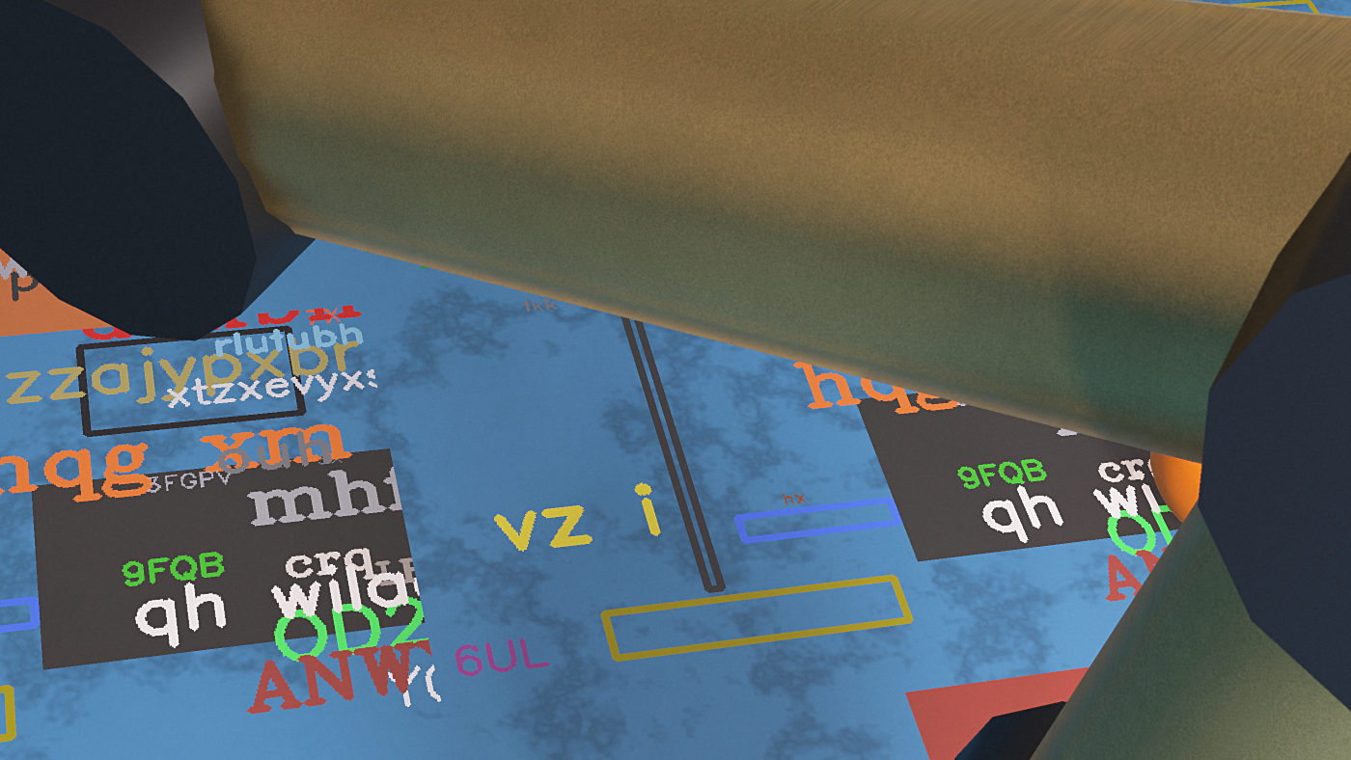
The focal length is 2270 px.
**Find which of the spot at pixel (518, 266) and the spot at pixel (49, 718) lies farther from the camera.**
The spot at pixel (49, 718)

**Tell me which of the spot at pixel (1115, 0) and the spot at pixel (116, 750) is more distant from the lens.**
The spot at pixel (116, 750)

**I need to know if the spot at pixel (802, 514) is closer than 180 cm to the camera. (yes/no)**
Yes

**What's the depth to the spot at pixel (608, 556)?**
78.4 cm

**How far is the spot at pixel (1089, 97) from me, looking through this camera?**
36.0 cm

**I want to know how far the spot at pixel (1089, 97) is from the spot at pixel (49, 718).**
46.7 cm

